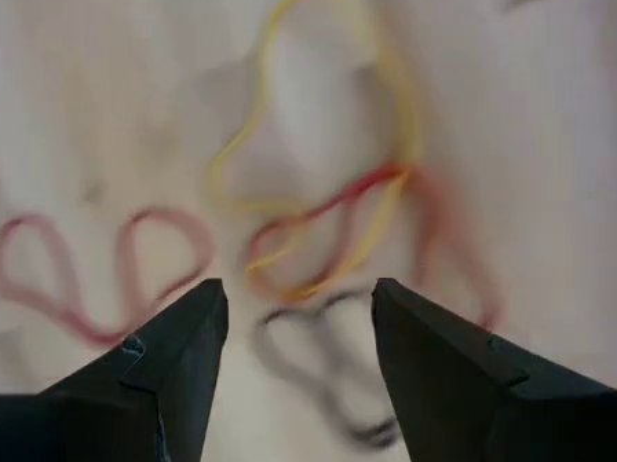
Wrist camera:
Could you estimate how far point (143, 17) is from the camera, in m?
~0.175 m
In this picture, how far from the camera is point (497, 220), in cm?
~17.6 cm
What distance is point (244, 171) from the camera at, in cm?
~18.4 cm
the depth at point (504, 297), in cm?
~18.2 cm
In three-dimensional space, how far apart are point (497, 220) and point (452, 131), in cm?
~3.8 cm
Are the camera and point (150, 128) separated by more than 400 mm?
No
